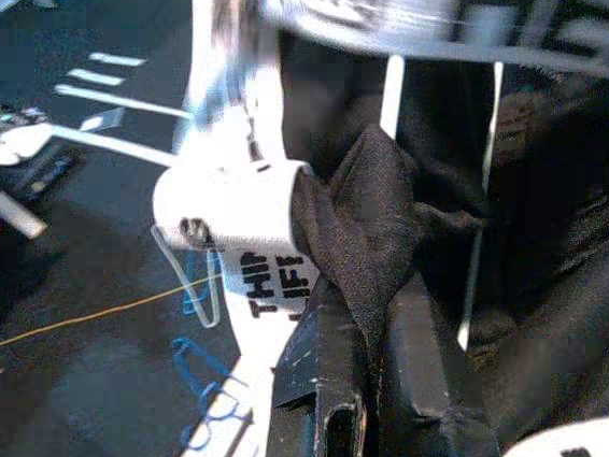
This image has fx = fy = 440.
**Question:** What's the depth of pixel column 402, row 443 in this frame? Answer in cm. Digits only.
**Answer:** 6.0

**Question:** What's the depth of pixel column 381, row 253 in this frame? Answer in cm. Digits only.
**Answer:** 7.7

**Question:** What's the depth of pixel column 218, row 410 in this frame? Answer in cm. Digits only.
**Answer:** 84.6

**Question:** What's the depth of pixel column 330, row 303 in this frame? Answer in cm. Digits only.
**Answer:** 7.3

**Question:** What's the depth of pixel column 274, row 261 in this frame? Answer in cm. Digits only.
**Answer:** 11.5

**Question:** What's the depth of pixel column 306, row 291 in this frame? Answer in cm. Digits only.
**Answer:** 11.4

